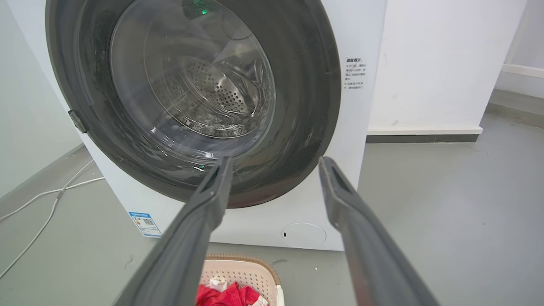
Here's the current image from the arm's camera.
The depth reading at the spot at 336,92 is 0.310 m.
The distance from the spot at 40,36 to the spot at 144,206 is 0.429 m.
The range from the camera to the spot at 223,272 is 0.510 m.
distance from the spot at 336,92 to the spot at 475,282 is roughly 0.630 m
